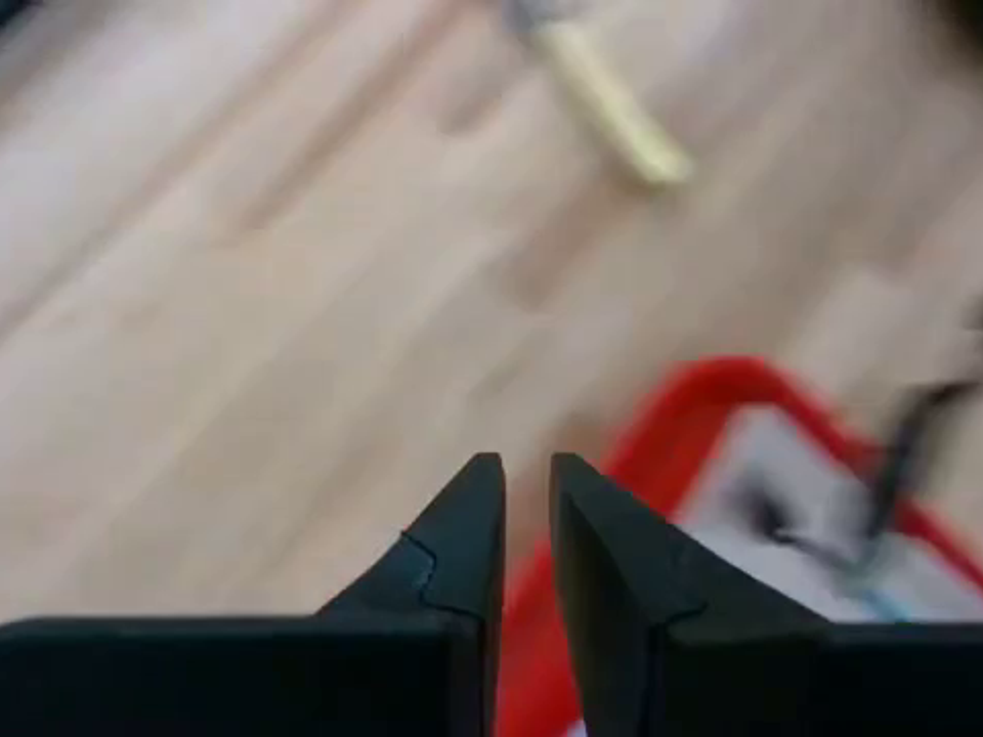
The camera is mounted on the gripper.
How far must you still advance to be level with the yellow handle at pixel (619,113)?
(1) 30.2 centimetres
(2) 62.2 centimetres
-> 1
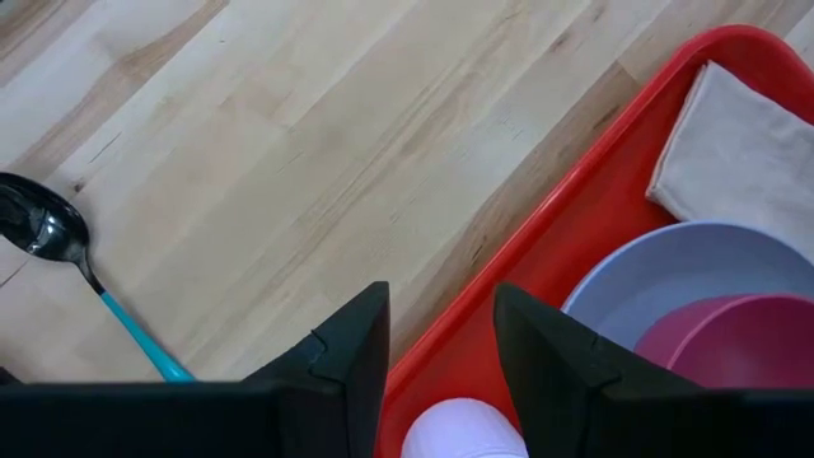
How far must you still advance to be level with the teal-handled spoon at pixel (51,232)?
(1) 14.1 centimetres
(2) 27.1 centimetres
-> 1
